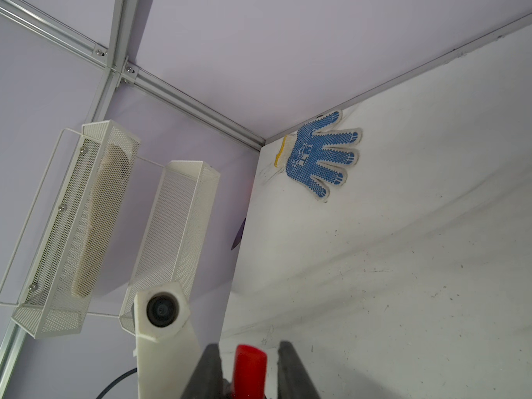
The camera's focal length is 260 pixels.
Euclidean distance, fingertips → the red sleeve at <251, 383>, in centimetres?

I estimate 1.0 centimetres.

